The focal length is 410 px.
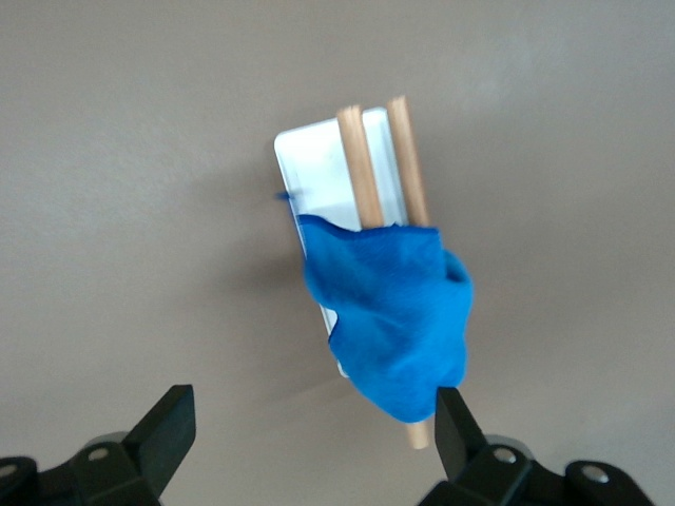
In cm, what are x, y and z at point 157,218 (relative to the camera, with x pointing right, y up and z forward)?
(-15.9, 3.4, 35.3)

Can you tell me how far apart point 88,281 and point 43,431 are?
0.482ft

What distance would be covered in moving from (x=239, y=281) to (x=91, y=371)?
15.5 centimetres

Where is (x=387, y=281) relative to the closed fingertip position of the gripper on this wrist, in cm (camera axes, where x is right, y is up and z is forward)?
(4.0, 4.7, 9.7)

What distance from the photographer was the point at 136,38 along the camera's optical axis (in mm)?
322

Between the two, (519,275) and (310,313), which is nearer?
(310,313)

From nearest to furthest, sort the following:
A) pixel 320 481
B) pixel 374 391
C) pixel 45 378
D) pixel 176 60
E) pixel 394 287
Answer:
pixel 394 287
pixel 374 391
pixel 176 60
pixel 45 378
pixel 320 481

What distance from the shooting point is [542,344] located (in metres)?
0.47

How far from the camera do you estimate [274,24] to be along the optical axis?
0.34 metres

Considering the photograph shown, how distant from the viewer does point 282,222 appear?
0.38 meters

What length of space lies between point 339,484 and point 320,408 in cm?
9.8

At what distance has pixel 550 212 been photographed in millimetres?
436

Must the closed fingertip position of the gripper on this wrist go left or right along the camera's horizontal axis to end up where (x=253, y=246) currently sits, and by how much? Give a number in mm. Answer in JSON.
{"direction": "left", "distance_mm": 70}

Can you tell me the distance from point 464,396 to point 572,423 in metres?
0.16

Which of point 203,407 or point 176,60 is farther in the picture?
point 203,407

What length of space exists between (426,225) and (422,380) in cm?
10.8

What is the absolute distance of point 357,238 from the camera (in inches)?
10.38

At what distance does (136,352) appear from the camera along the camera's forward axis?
1.219ft

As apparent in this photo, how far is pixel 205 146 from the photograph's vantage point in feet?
1.15

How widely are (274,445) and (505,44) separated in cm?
45.9

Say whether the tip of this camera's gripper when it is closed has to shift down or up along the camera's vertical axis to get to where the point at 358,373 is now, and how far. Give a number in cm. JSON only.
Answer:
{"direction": "down", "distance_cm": 2.7}

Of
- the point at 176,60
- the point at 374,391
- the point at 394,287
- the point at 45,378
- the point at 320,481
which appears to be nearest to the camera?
the point at 394,287

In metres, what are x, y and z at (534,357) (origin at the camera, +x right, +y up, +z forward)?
(0.224, -0.116, 0.470)

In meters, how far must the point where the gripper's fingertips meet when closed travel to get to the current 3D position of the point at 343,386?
0.27

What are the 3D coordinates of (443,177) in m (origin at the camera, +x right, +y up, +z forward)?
(0.101, 0.079, 0.402)

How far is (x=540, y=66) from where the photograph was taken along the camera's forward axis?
0.40m

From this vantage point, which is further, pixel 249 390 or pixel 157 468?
pixel 249 390
